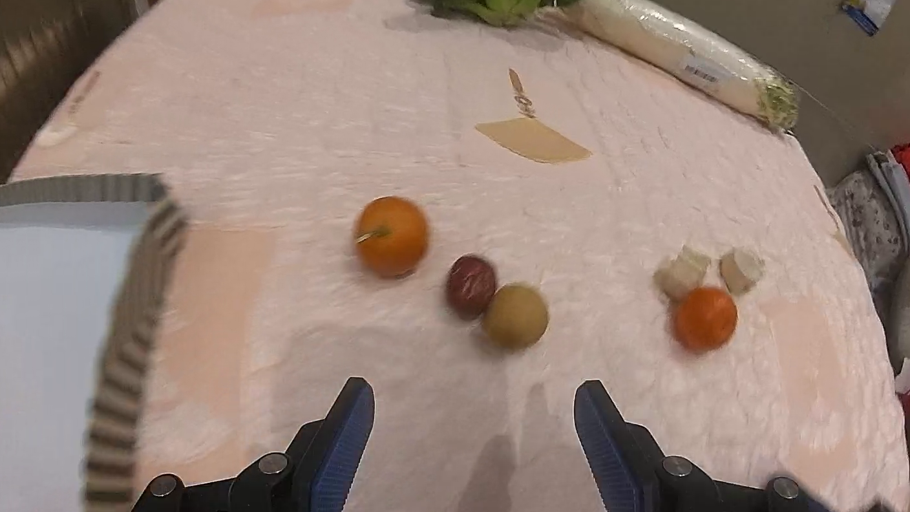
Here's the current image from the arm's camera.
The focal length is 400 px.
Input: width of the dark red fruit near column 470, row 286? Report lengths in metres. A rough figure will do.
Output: 0.02 m
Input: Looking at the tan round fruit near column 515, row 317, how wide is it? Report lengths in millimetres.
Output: 25 mm
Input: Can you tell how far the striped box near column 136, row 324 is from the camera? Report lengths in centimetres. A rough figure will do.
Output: 12 cm
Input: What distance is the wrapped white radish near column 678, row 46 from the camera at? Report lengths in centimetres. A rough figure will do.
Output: 31 cm
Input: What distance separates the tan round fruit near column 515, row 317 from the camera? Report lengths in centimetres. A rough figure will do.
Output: 16 cm
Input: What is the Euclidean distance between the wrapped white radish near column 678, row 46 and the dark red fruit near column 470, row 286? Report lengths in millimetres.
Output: 352 mm
